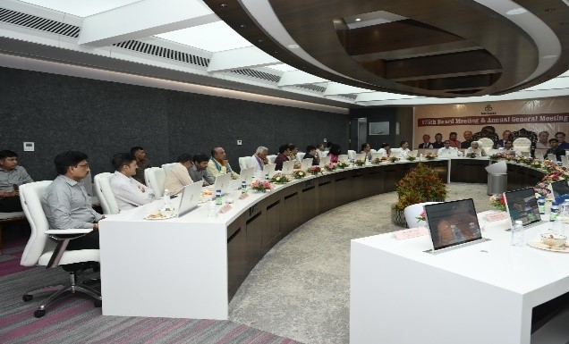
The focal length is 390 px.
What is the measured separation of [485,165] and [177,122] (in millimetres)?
9059

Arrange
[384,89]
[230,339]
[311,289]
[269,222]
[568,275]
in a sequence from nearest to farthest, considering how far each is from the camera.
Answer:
1. [568,275]
2. [230,339]
3. [311,289]
4. [269,222]
5. [384,89]

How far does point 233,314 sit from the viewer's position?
3.24 metres

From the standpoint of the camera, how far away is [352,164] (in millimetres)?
8883

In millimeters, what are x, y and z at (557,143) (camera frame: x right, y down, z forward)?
(8049, -843, 11430)

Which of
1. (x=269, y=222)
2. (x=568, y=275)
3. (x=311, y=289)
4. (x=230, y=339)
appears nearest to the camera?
(x=568, y=275)

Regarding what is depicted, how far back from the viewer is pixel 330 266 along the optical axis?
14.2 feet

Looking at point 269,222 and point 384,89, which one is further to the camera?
point 384,89

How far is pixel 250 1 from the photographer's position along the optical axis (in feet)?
11.0

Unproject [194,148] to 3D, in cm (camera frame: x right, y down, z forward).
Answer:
(-214, -55, 924)

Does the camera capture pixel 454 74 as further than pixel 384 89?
No

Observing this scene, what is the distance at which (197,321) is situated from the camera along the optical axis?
3.14 meters

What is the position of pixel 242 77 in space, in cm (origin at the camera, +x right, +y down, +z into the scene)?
(-97, -216, 884)

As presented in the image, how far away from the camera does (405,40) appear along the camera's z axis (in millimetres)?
5008

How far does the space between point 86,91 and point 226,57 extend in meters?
2.60

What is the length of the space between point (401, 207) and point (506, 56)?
8.44 ft

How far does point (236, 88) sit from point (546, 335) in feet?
27.7

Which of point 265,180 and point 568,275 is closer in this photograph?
point 568,275

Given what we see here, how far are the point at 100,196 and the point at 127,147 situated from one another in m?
3.57

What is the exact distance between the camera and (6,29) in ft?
15.7

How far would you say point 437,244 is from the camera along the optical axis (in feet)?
7.34

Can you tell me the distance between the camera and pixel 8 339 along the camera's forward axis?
2.84 m

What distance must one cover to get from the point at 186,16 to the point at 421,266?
3721 millimetres
